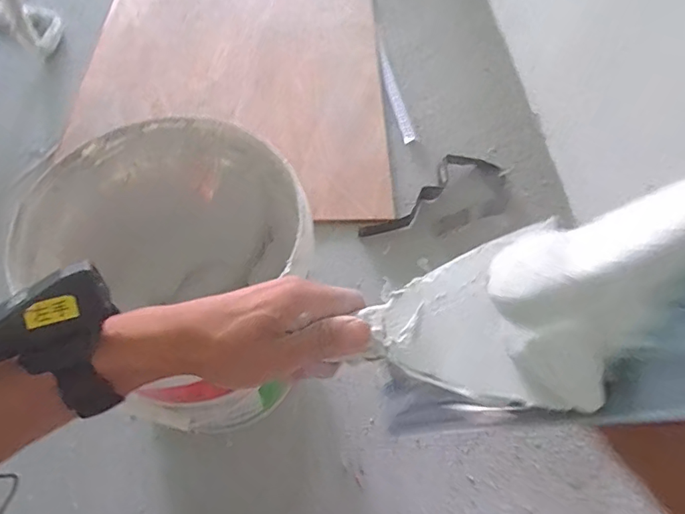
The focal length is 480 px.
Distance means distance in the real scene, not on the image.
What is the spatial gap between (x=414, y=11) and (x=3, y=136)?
1.137 m

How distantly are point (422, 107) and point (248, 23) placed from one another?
51.7 cm

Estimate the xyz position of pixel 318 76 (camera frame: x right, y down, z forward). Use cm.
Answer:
(-5.7, -42.4, 112.4)

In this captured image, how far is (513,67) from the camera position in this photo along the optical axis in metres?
1.169

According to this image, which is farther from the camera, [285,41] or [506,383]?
[285,41]

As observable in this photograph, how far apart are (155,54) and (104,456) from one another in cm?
95.4

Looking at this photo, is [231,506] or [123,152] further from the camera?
[231,506]

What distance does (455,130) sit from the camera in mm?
1078

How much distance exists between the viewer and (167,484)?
683mm

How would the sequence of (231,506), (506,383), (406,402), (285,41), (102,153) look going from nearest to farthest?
1. (506,383)
2. (406,402)
3. (102,153)
4. (231,506)
5. (285,41)

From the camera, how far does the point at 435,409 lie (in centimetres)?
30.9

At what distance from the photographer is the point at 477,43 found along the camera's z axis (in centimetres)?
122.2

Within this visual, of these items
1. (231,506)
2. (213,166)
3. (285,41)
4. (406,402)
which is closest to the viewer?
(406,402)

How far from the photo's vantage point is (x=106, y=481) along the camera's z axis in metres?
0.672

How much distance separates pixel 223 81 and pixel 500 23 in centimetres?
71.3

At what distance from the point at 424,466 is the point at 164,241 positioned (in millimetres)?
497

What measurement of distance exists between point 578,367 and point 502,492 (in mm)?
563

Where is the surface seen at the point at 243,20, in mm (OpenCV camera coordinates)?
(-258, -615, 1232)

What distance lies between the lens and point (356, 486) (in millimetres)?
697

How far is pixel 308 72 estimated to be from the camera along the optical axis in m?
1.126

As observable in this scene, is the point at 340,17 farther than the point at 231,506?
Yes

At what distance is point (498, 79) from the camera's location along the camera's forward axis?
45.46 inches

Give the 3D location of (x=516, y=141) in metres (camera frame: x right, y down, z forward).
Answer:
(0.373, -0.249, 1.058)
